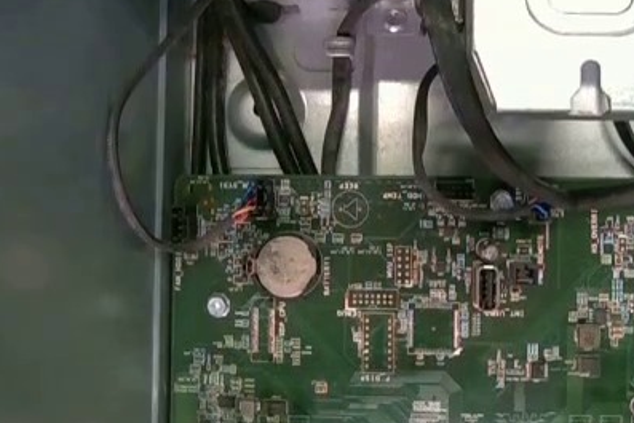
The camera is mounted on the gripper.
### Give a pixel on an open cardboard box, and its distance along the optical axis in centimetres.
I'd need a view that shows the open cardboard box, and this one doesn't.

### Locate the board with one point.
[529, 332]

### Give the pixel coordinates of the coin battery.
[286, 267]

